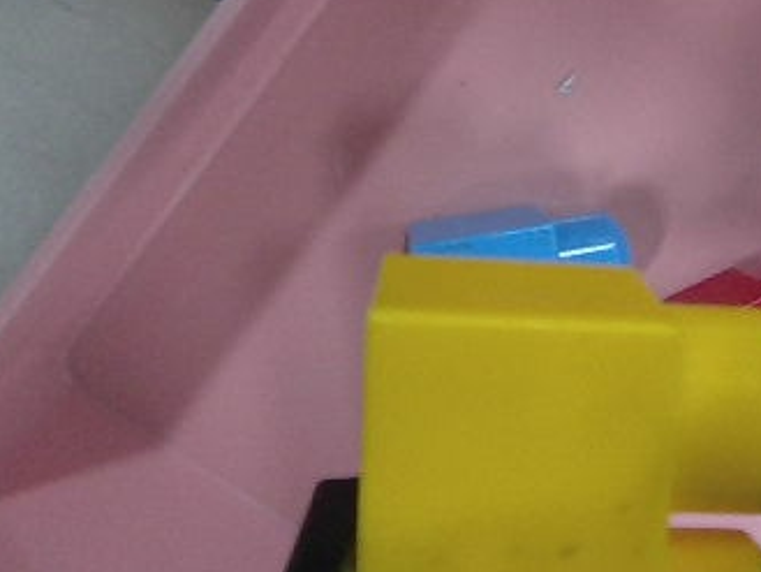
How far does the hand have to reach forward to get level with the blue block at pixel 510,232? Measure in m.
Close to 0.120 meters.
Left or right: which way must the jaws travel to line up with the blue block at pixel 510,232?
Should be left.
